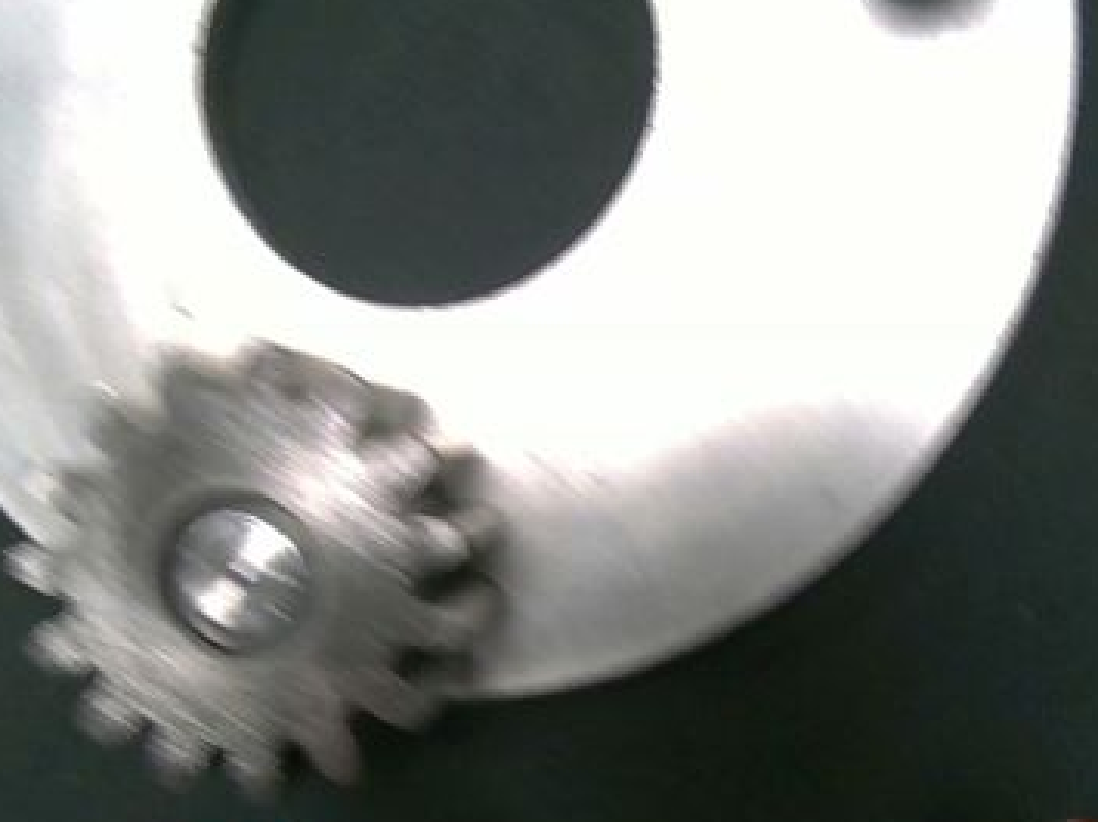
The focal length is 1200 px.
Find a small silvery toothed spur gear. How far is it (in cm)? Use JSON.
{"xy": [258, 563], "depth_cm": 11.1}
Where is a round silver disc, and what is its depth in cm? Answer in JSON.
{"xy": [719, 387], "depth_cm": 13.0}
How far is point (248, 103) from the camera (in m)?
0.135
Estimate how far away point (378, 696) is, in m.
0.112
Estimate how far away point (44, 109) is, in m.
0.132
